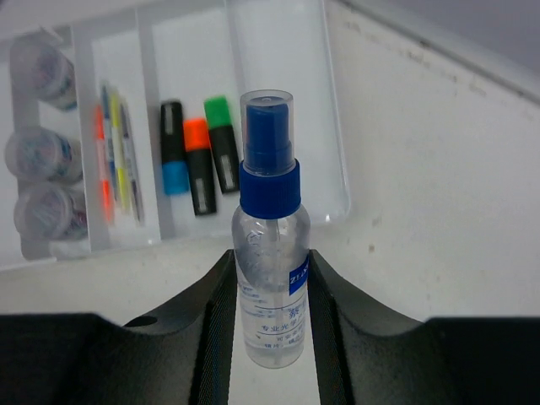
The length of the orange-capped highlighter seen at (196, 128) is what? Reply in plain English. 4.1 inches, roughly.
